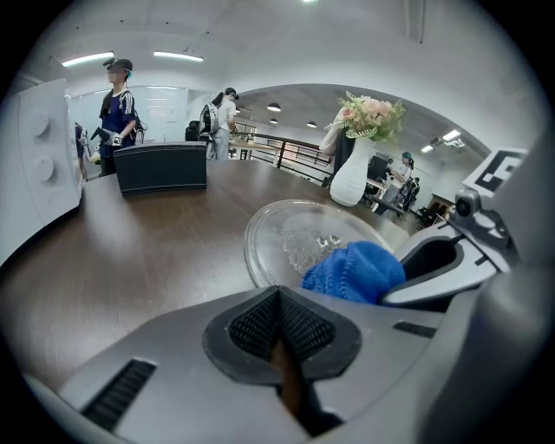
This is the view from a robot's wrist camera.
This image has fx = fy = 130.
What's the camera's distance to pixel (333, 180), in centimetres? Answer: 37.4 cm
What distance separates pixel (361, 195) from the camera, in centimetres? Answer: 35.0 cm
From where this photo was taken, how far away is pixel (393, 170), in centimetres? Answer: 189.9 cm
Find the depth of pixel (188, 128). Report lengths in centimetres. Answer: 226.2 cm
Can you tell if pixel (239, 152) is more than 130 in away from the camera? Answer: no
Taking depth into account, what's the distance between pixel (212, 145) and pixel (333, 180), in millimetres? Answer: 2061 mm
